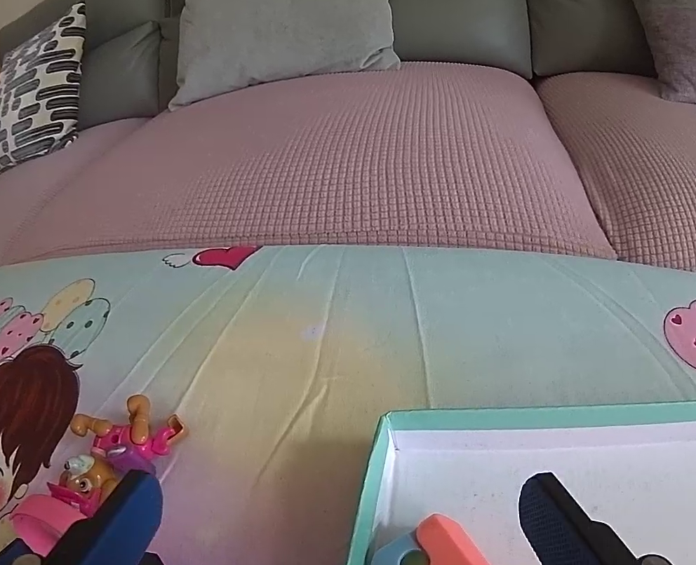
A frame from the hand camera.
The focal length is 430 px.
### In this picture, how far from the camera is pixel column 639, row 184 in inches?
~13.3 in

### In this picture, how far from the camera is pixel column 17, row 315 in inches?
~12.5 in

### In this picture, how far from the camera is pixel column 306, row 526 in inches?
~6.3 in

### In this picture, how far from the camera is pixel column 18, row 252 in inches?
~18.0 in

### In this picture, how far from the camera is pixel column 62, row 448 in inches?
~8.0 in

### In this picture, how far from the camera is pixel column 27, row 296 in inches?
~13.4 in

